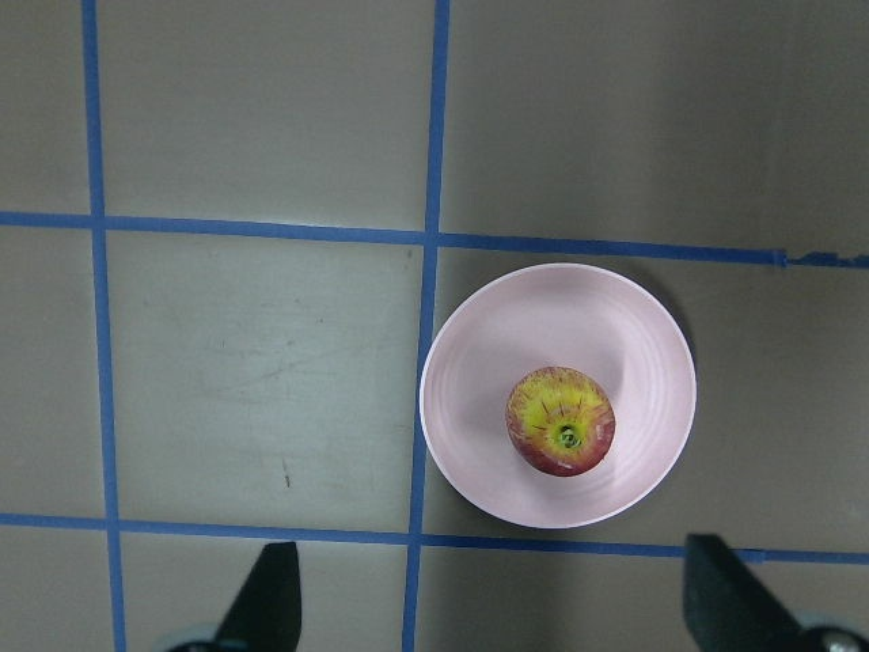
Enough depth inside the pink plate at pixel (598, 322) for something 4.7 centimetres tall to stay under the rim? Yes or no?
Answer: no
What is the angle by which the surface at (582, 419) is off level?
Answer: 5°
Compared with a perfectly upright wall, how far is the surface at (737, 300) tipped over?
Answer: 90°
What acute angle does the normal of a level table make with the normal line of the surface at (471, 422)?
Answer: 8°
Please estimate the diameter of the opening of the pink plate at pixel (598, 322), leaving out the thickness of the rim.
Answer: 19.1 centimetres
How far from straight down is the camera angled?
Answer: 12°
